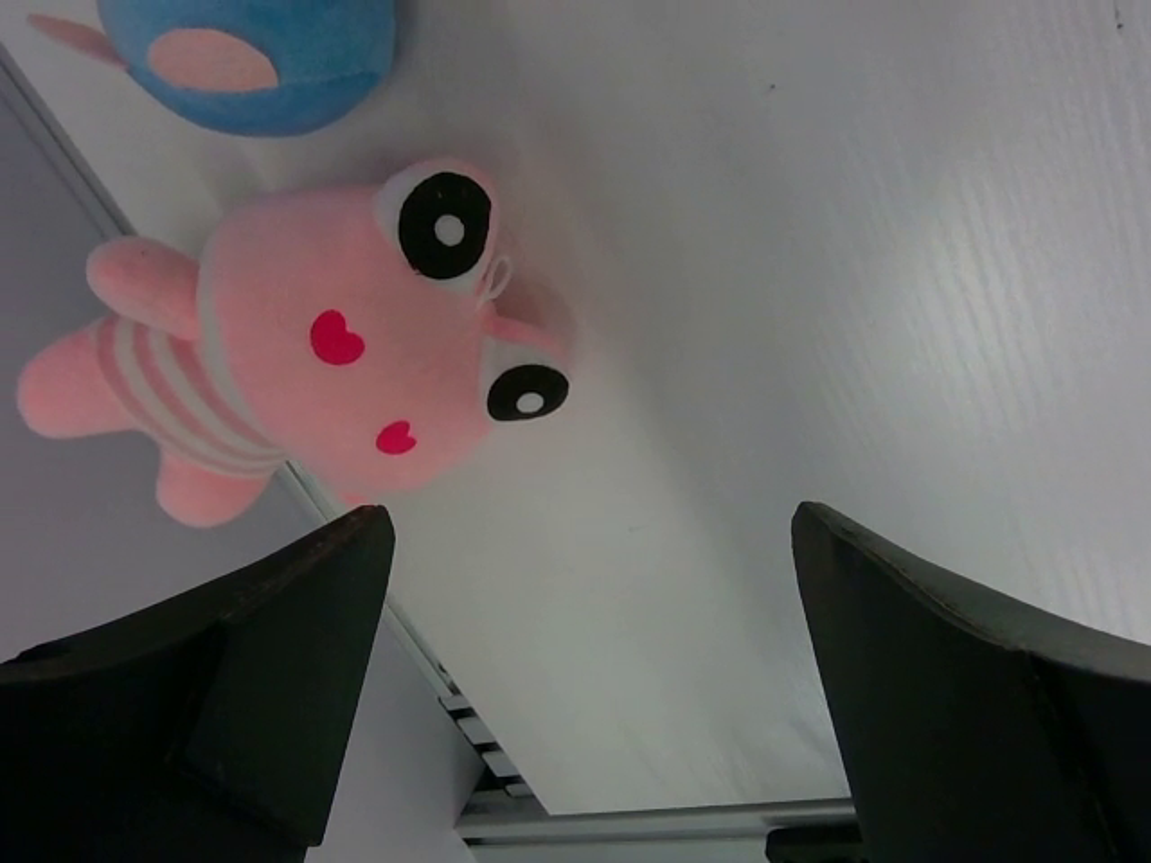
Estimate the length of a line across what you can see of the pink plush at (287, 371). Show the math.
Physical span ≈ 8.4 cm
Edges: (250, 206), (310, 471)
Span in pixels = √((310 - 250)² + (471 - 206)²) = 272 px
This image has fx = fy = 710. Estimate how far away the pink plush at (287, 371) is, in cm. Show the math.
Depth = focal length · physical span / span in pixels = 710 · 8.4 / 272 = 21.9 cm
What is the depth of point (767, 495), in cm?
27.1
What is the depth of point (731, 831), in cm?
37.0
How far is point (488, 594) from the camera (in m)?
0.349
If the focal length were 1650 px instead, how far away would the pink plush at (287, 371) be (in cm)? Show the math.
Depth = focal length · physical span / span in pixels = 1650 · 8.4 / 272 = 51.0 cm
